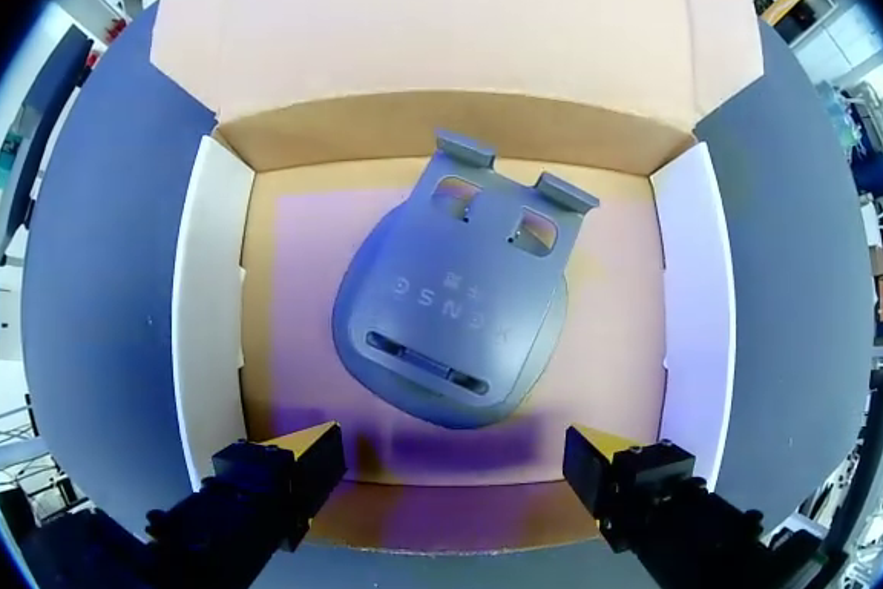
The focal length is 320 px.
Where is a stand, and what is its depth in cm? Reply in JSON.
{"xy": [449, 312], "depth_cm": 9.8}
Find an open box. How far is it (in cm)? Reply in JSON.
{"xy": [213, 306], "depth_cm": 10.5}
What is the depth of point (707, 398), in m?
0.089
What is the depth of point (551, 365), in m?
0.118
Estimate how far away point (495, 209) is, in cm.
9.9
